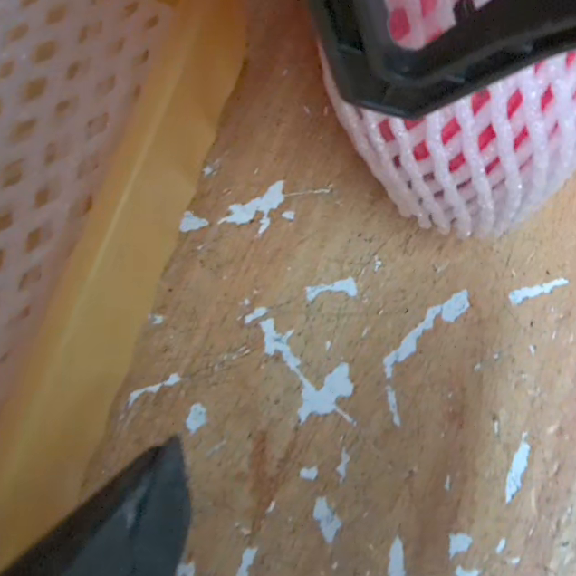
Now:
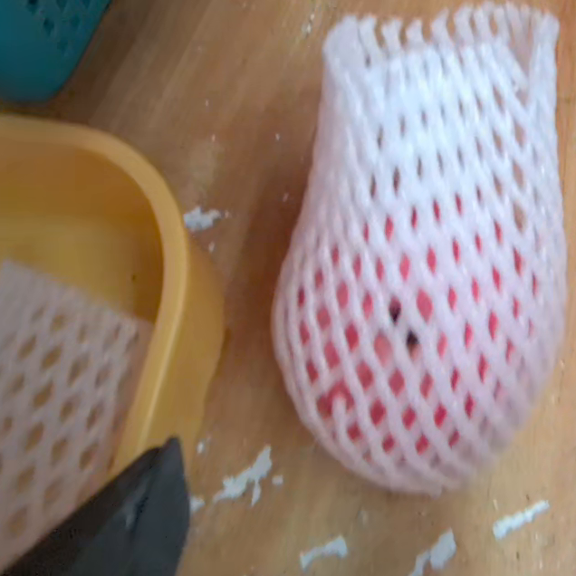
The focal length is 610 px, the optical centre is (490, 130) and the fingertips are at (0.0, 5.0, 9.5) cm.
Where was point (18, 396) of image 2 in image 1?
[19, 43]
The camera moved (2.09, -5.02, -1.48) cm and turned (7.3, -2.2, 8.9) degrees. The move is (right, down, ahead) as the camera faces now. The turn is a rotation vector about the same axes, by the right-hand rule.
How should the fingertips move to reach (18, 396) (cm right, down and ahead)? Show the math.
In image 1: (19, 43)
Lens distortion: small, but non-square pixels can throw off triangulation
Estimated depth: about 16.3 cm
Right of the camera: about -12.7 cm
Down from the camera: about 6.7 cm
Offset = (right, down, depth) - fingertips = (-12.7, 6.7, 16.3) - (0.0, 5.0, 9.5) = (-12.7, 1.7, 6.8) cm
If I closed now, would that point be between the fingertips? no
